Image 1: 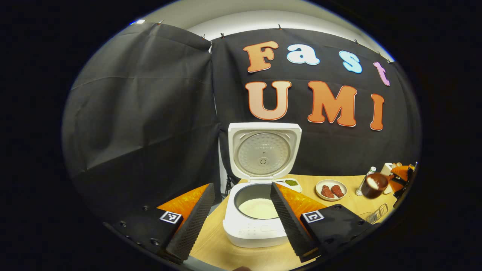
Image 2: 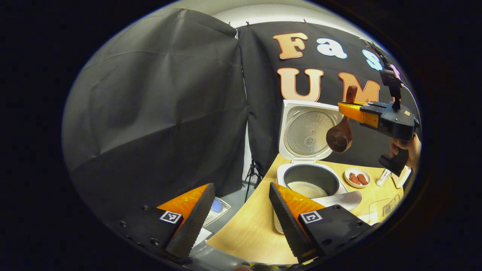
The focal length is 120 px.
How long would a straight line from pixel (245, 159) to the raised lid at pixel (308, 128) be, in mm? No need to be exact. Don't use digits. Nine hundred fifty-one millimetres.
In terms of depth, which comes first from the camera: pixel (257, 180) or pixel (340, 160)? Pixel (340, 160).
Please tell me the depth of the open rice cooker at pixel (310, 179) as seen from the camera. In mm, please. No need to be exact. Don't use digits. Four hundred thirteen millimetres.
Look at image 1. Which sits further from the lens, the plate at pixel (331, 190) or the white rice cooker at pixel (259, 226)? The plate.
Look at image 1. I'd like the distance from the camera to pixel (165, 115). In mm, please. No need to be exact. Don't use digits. Five hundred forty millimetres.
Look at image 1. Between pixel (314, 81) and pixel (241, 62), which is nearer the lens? Pixel (314, 81).
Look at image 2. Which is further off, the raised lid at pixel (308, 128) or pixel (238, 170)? Pixel (238, 170).
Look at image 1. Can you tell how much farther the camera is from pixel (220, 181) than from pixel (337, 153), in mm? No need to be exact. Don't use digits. Six hundred twenty-nine millimetres.
